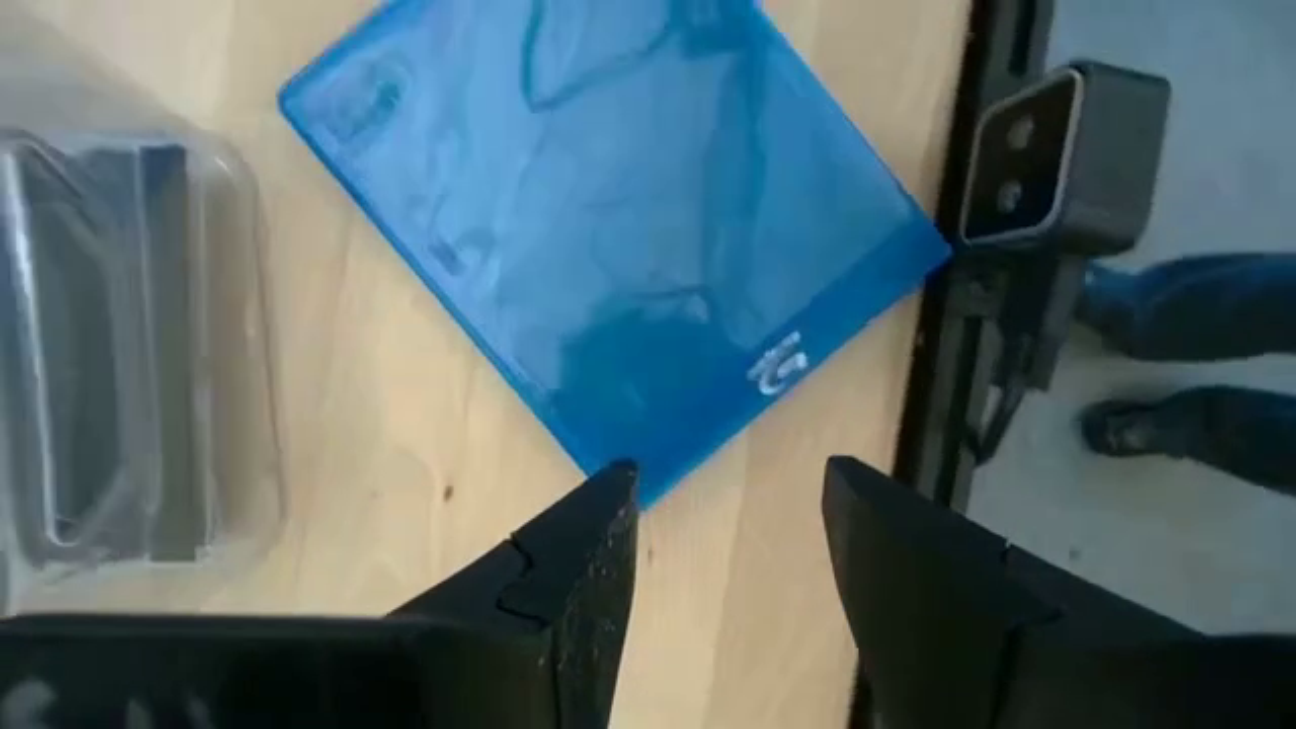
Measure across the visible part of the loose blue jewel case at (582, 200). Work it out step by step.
Physical size ≈ 13.7 cm
Edge pixels: (448, 310), (783, 36)
Size in the image = √((783 - 448)² + (310 - 36)²) = 433 px
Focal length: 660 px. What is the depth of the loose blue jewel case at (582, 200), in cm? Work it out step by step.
Distance from the camera = focal length · physical size / size in the image = 660 · 13.7 / 433 = 20.9 cm
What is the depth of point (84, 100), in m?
0.20
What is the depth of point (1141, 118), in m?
0.16
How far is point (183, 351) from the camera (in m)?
0.21
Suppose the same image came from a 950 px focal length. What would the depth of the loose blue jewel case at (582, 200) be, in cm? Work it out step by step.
Distance from the camera = focal length · physical size / size in the image = 950 · 13.7 / 433 = 30.1 cm
